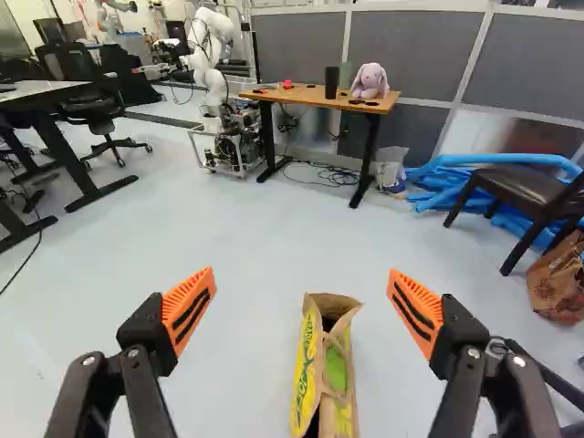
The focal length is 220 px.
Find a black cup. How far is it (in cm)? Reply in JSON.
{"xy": [331, 72], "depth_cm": 125.3}
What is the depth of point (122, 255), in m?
1.31
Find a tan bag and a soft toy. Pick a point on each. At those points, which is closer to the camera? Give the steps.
Tan bag: at (546, 277), depth ≈ 102.8 cm
Soft toy: at (370, 84), depth ≈ 129.0 cm
Comparison: 102.8 < 129.0
Closer: tan bag
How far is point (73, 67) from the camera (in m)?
1.71
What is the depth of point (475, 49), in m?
1.30
